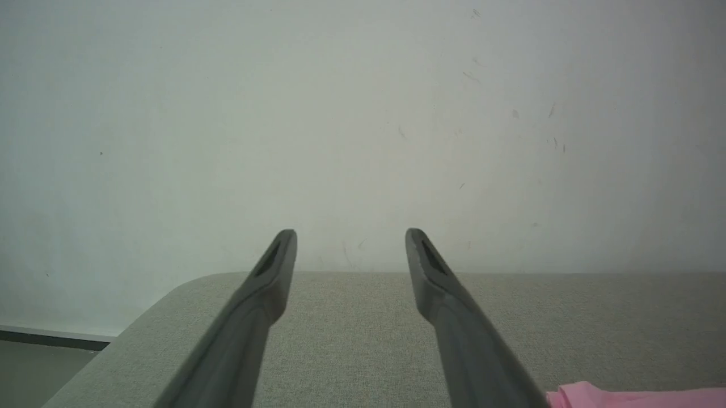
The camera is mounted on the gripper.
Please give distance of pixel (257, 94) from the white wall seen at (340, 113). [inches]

6.4 inches

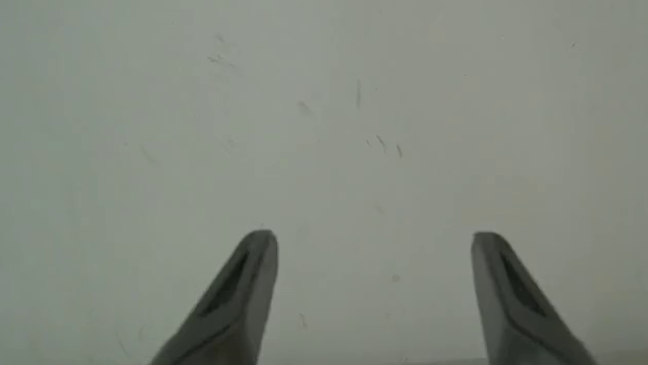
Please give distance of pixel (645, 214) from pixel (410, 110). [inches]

10.5 inches

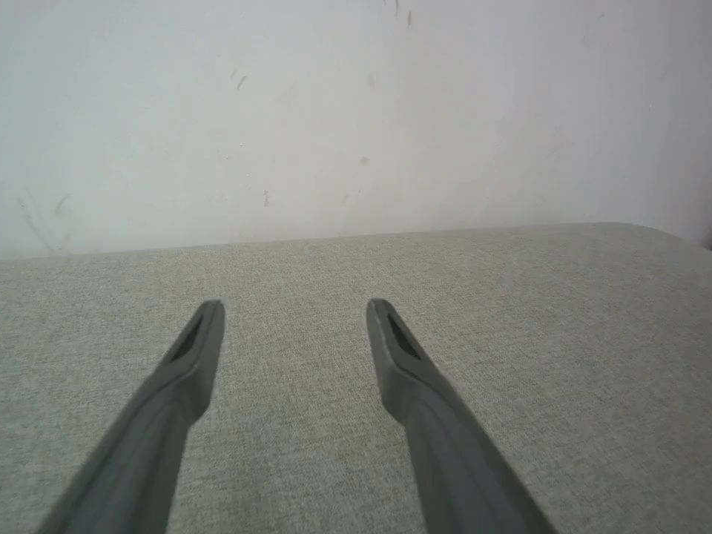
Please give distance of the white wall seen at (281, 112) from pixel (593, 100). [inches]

17.9 inches

